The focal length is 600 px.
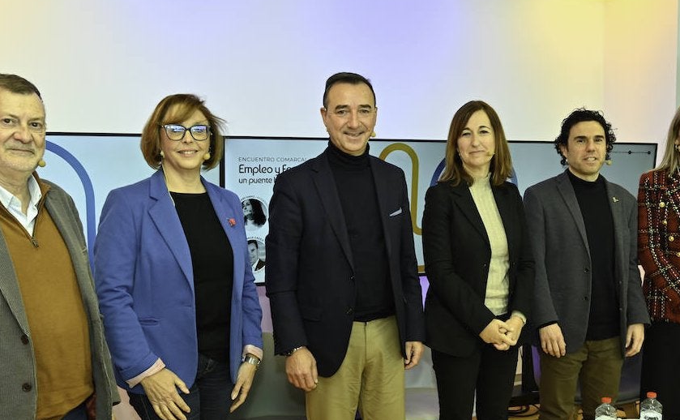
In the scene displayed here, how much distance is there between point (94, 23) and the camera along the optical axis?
3.31m

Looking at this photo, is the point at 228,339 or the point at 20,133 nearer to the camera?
the point at 20,133

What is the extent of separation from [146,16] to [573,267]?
2624mm

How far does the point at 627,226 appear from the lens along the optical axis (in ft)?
8.79

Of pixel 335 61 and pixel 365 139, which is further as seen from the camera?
pixel 335 61

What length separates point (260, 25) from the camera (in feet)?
11.9

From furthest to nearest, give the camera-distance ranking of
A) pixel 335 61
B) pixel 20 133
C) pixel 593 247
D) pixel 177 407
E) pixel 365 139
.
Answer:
pixel 335 61 > pixel 593 247 > pixel 365 139 > pixel 177 407 > pixel 20 133

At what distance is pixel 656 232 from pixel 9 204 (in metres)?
2.52

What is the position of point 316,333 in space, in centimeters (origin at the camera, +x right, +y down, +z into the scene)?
(-8, 43, 214)

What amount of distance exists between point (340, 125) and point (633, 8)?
3143mm

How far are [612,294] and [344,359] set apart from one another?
4.09ft

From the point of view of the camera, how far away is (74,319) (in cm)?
159

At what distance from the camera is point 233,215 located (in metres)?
2.03

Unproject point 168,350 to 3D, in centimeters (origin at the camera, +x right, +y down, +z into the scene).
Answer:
(-52, 43, 184)

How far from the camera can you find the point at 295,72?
3737 millimetres

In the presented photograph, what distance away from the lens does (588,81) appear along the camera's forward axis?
4.50m

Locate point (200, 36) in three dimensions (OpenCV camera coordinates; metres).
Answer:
(-0.82, -1.02, 3.51)

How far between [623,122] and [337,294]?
3198 mm

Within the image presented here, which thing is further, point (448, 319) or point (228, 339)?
point (448, 319)

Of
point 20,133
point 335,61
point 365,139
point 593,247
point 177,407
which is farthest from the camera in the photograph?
point 335,61

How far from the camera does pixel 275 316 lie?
2142mm

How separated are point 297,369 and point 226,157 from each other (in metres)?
1.37

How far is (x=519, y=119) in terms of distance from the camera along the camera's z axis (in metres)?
4.31
